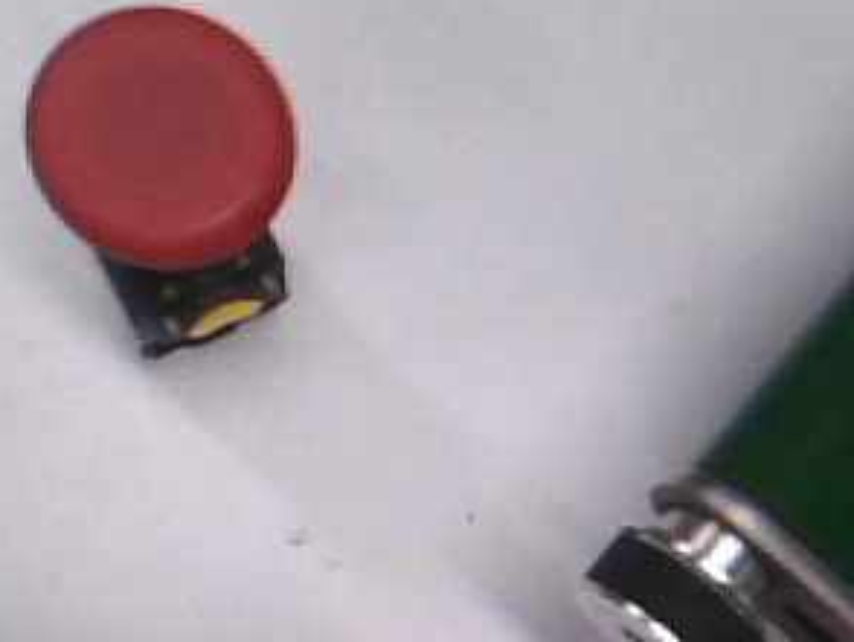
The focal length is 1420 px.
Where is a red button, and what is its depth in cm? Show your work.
Pixel: (161, 120)
Edge pixels: (27, 139), (294, 139)
Size in pixels = 294 - 27 = 267 px
True size ≈ 3.8 cm
Distance from the camera = focal length · true size / size in pixels = 1420 · 3.8 / 267 = 20.2 cm
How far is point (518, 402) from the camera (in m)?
0.29
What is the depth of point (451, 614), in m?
0.28
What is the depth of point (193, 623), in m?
0.27
